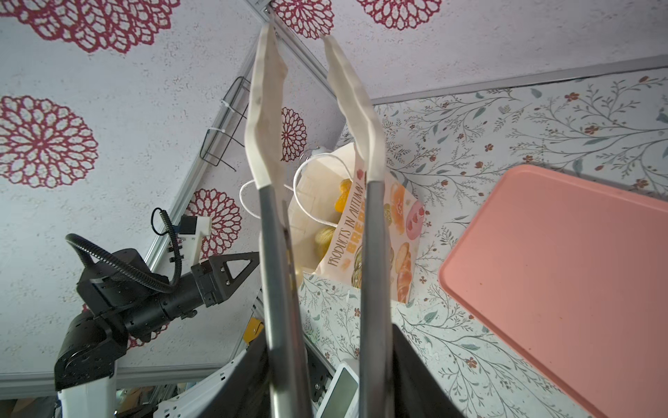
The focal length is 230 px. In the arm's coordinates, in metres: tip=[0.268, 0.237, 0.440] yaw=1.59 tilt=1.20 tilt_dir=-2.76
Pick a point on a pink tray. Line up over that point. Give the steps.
Pink tray: at (555, 266)
Spot straight below the gripper: (518, 360)
Offset right in the picture ≈ 0.093 m
Offset up in the picture ≈ 0.112 m
Picture right, in the arm's axes = (cos(yaw), sin(yaw)) = (cos(1.59), sin(1.59)) = (-0.019, 1.000)
Picture up, in the arm's axes = (-sin(yaw), cos(yaw)) = (-1.000, -0.019)
Move = offset right × picture right + offset up × picture up = 0.093 × (-0.019, 1.000) + 0.112 × (-1.000, -0.019) = (-0.114, 0.091) m
Goal = tip + move = (0.268, 0.237) + (-0.114, 0.091) = (0.154, 0.328) m
Distance to move = √((-0.114)² + 0.091²) = 0.146 m
Lined up before moving (within 0.02 m)? 0.146 ≥ 0.02, so no
